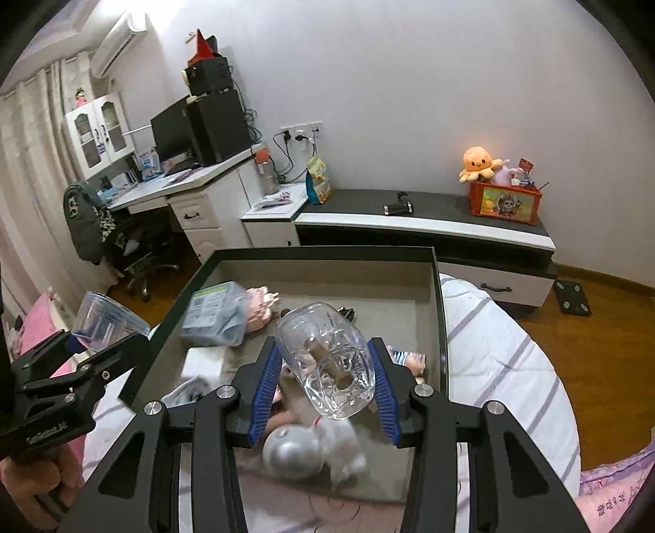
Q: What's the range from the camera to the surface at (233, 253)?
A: Around 31.3 centimetres.
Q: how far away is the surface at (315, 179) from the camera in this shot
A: Around 114.3 centimetres.
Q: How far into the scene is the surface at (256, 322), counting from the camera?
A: Around 25.8 centimetres.
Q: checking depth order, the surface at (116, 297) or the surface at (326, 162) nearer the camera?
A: The surface at (326, 162).
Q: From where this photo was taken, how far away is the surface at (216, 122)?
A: Around 97.5 centimetres.
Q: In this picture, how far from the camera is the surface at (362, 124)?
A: Around 103.9 centimetres.
